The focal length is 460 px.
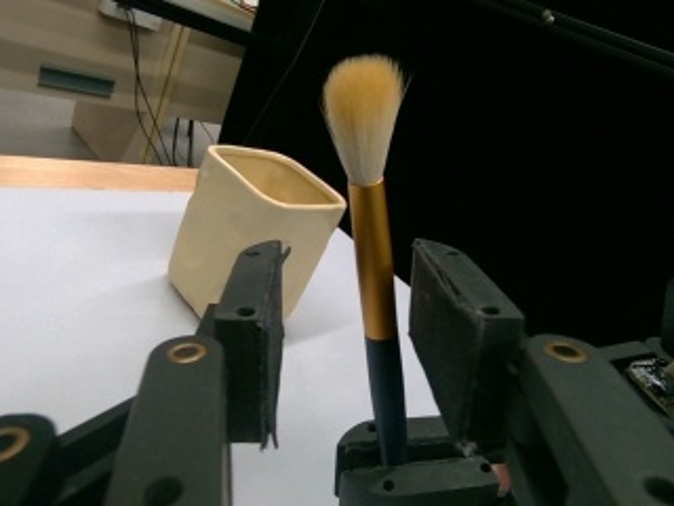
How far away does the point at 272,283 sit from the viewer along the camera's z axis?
8.6 centimetres

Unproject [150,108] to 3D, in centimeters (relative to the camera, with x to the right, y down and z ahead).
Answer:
(-63.0, -48.8, 149.8)

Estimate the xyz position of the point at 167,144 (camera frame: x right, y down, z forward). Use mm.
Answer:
(-665, -425, 1743)

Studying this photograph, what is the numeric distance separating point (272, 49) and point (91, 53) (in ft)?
1.732

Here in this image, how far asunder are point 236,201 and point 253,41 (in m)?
1.137

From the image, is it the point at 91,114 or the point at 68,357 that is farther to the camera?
the point at 91,114

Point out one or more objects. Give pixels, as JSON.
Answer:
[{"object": "brush", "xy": [375, 275]}]

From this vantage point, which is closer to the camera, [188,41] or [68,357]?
[68,357]

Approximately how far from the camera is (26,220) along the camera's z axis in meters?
0.317

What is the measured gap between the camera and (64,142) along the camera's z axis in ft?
5.721

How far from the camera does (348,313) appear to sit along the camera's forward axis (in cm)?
41.2

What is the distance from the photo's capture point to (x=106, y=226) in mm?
355

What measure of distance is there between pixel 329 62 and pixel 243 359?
125.9cm

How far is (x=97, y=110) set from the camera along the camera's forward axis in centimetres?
172.0

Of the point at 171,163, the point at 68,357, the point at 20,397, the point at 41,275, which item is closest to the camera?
the point at 20,397

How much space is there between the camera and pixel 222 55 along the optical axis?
154.2cm

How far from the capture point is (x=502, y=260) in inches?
39.62

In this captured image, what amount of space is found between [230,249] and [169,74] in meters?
1.403
